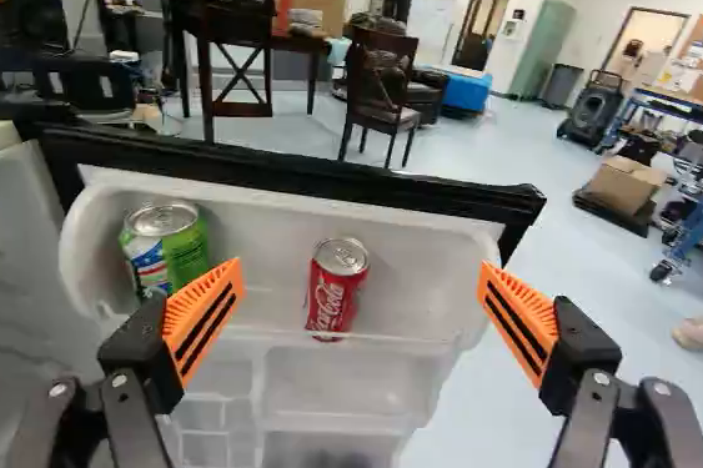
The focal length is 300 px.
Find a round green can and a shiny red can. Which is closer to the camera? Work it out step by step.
Round green can: at (169, 248), depth ~ 24.2 cm
Shiny red can: at (336, 290), depth ~ 27.0 cm
Compare the depths: 24.2 < 27.0
Closer: round green can
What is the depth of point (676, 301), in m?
1.514
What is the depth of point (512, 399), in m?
0.936
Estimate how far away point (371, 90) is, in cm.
189.9
